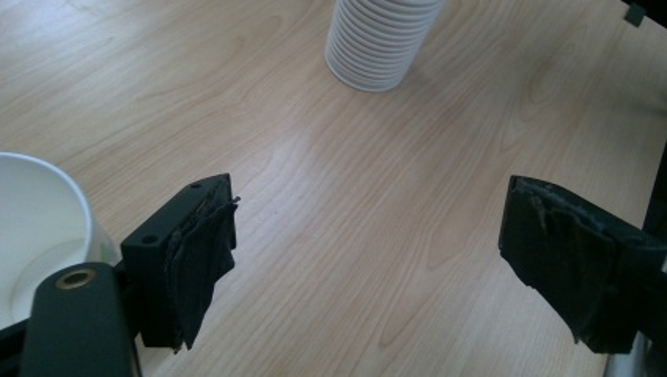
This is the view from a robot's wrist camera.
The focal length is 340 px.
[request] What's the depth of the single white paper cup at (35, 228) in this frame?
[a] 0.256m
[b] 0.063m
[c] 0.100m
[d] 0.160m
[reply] [d] 0.160m
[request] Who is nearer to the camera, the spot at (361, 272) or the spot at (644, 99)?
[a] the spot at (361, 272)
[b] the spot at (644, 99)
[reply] [a] the spot at (361, 272)
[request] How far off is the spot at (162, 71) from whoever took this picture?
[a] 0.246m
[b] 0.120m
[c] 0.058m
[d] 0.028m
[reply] [a] 0.246m
